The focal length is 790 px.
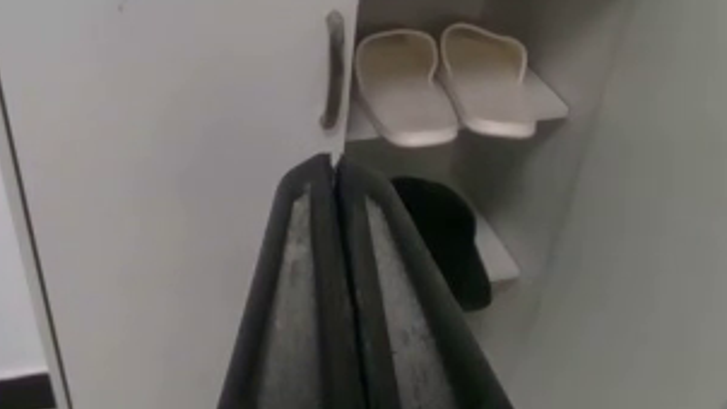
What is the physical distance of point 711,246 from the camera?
2.022ft

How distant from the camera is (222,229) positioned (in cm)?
60.5

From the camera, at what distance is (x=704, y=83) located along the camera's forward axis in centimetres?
59.7

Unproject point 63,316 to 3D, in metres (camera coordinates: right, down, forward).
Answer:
(-0.237, 0.089, 0.599)

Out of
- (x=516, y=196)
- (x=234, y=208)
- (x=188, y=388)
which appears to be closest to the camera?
(x=234, y=208)

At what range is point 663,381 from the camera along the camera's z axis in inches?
27.08

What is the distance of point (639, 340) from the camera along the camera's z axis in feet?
2.33

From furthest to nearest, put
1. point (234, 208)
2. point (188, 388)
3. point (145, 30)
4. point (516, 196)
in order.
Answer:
point (516, 196) > point (188, 388) > point (234, 208) > point (145, 30)

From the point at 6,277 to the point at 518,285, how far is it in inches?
23.38

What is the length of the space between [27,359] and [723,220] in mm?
818

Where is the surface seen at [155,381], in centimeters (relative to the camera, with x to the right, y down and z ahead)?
(-18.7, 15.9, 68.9)

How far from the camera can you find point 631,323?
0.72m

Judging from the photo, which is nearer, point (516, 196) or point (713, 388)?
point (713, 388)

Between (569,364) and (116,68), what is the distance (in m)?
0.55

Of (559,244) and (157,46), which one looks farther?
(559,244)

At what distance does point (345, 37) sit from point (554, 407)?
50.5 cm

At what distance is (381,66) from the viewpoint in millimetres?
727

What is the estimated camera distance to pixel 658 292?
0.68 m

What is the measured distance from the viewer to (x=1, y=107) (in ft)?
1.55

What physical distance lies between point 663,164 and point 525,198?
0.666ft

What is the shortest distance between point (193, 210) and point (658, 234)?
373mm

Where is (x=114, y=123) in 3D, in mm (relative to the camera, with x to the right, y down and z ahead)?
(-167, -54, 512)
